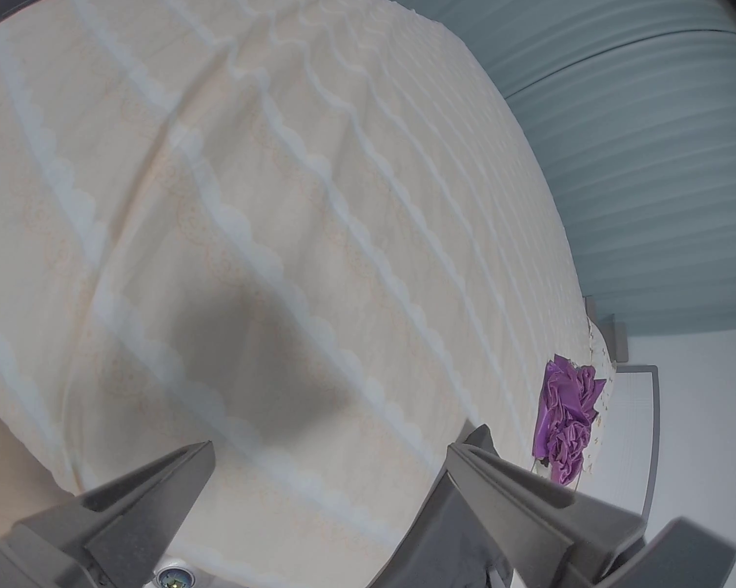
depth diff the point at <317, 447> - the point at <209, 506> (cm) = 4.9
deeper of the point at <383, 225> and the point at <359, 391> = point at <383, 225>
true distance the point at <359, 391> to the point at <317, 447> (cm) = 4.6
